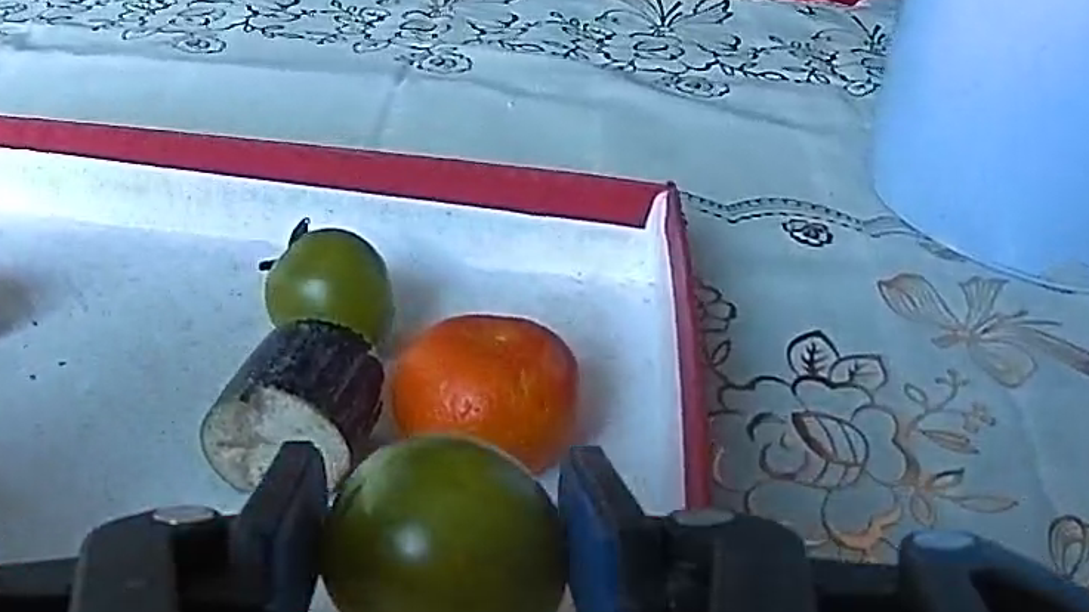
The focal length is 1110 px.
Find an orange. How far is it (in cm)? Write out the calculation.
Pixel: (503, 380)
Edges: (397, 357), (576, 408)
Size in pixels = √((576 − 397)² + (408 − 357)²) = 186 px
True size ≈ 4.3 cm
Depth = focal length × true size ÷ size in pixels = 1110 × 4.3 ÷ 186 = 25.7 cm
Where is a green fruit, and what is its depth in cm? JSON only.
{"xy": [446, 546], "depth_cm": 12.1}
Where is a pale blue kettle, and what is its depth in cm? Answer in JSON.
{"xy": [1079, 65], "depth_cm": 33.2}
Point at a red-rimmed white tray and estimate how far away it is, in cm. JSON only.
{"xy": [117, 246], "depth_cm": 34.6}
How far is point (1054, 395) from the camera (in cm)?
28.9
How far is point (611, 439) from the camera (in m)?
0.270
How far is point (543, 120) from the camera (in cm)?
45.5
